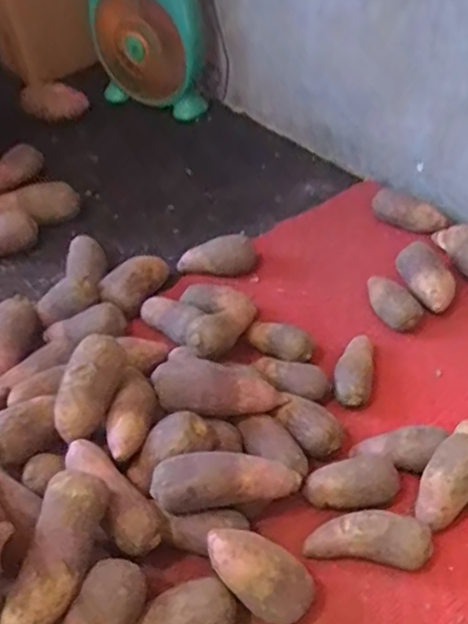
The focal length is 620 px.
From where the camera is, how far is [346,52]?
129.8cm

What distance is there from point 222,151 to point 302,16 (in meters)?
0.326

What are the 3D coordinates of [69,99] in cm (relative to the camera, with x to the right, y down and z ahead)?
(-37.0, -47.3, 150.7)

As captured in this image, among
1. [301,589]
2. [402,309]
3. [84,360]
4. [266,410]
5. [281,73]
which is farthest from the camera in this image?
[281,73]

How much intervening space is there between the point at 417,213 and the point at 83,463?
80.1cm

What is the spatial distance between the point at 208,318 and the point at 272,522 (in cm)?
33.5

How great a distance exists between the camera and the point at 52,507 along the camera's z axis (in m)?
0.696

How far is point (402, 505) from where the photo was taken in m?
0.860

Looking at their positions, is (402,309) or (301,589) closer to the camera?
(301,589)

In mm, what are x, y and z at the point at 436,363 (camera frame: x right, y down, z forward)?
(345, 89, 1030)

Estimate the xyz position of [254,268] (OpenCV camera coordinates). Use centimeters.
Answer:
(4.1, -7.8, 118.4)

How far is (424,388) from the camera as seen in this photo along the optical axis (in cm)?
99.9

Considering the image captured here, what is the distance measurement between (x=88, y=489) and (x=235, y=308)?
43.9 cm

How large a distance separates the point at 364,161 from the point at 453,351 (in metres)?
0.531

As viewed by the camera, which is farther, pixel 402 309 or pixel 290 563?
pixel 402 309

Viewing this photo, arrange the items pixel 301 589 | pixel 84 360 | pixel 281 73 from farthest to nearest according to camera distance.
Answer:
pixel 281 73 → pixel 84 360 → pixel 301 589

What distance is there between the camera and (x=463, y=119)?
1148mm

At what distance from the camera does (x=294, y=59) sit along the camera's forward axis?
138.5 cm

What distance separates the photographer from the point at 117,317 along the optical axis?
1.068 meters

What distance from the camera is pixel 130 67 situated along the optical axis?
157.6 cm

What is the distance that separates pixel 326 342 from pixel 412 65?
0.536m

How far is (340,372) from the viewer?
3.205 feet

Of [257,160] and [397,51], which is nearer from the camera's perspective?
[397,51]
